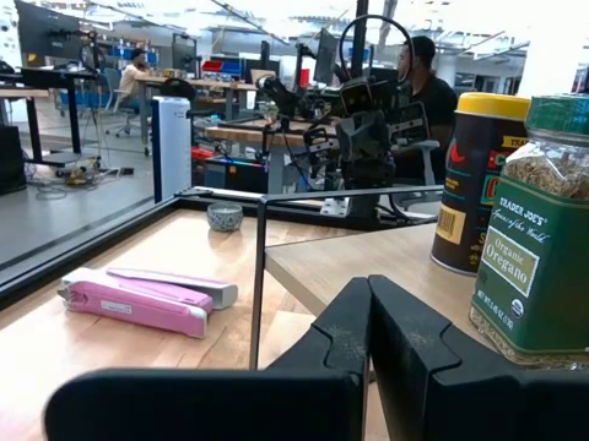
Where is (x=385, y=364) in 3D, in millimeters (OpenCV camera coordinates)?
(20, 31, 84)

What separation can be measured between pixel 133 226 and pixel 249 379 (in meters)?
0.662

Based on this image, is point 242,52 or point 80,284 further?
point 242,52

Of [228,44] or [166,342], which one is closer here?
[166,342]

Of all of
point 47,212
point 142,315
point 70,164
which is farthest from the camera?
point 70,164

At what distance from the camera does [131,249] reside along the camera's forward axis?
0.591 meters

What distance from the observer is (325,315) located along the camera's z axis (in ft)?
0.258

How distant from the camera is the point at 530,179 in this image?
15.3cm

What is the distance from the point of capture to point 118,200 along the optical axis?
374.7cm

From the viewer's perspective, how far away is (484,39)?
12.312ft

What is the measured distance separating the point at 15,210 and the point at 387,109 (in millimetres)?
3667

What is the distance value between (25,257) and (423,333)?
3014 millimetres

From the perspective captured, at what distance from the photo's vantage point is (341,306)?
0.082 metres

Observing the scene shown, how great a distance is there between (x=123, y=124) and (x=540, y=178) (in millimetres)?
5199

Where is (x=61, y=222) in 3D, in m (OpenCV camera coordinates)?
(-1.752, 0.015, 3.180)

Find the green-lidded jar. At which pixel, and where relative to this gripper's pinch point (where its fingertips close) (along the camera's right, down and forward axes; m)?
[565, 233], offset (0.081, -0.015, 0.032)

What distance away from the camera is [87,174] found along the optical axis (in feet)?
13.946

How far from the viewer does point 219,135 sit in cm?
253.4
